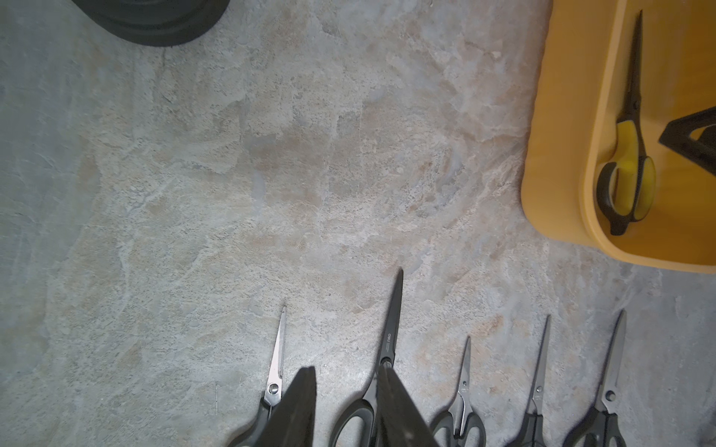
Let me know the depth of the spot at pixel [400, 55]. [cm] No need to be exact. 20 centimeters
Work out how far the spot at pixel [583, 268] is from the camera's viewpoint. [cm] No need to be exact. 24 centimeters
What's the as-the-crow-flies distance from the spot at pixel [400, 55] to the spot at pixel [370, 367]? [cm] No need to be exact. 24 centimeters
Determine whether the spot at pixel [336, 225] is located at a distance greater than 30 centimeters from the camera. No
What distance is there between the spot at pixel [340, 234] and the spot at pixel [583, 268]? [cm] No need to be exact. 24 centimeters
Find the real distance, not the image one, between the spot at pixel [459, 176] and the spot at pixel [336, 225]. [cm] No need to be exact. 11 centimeters
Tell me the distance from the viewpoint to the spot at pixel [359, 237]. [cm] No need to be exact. 20 centimeters
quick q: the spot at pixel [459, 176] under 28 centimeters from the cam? Yes
